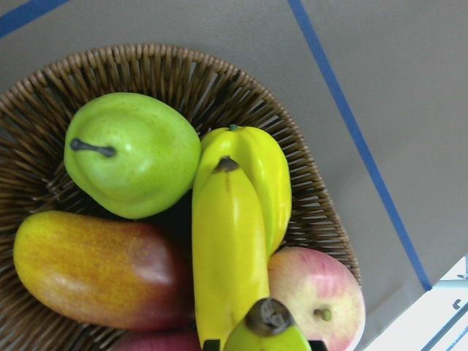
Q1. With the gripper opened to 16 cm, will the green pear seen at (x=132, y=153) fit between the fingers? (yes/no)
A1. Yes.

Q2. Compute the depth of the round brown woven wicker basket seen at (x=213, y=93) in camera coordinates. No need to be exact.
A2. 22 cm.

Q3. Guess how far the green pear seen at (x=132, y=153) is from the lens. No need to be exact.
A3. 15 cm.

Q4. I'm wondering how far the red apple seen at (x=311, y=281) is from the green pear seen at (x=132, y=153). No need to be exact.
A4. 14 cm.

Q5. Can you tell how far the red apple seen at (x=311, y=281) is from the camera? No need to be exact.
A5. 22 cm.

